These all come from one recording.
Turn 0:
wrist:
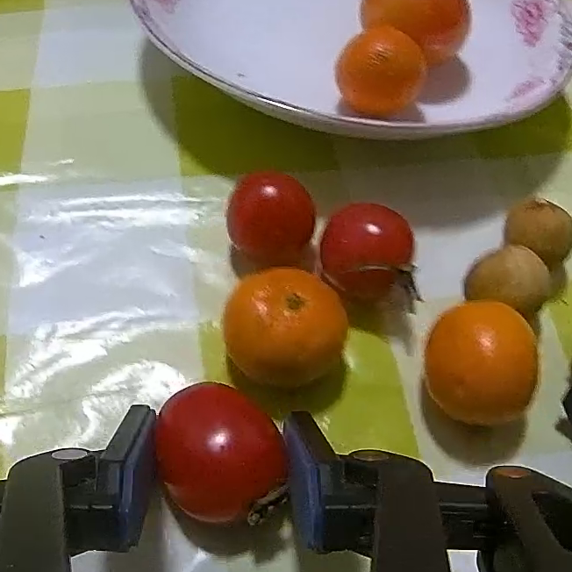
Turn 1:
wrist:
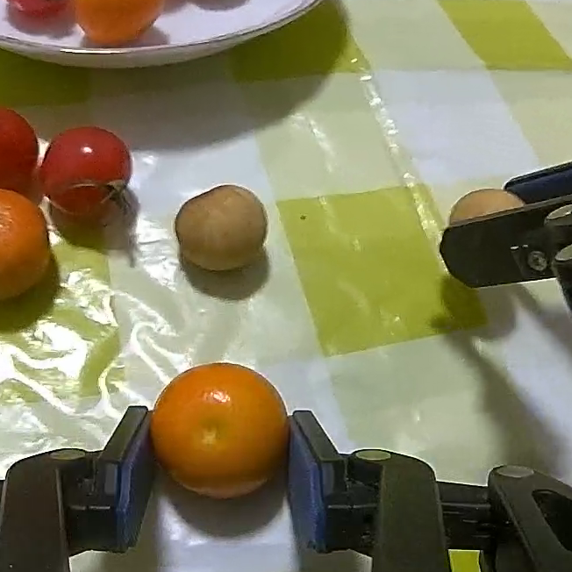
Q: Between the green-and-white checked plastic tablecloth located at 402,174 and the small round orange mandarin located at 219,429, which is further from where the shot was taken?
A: green-and-white checked plastic tablecloth
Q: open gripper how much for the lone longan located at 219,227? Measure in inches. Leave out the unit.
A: 1
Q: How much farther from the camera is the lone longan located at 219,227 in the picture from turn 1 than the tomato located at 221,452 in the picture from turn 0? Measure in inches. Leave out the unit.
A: 2
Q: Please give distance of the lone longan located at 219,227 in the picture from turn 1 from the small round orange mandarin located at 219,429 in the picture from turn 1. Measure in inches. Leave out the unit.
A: 3
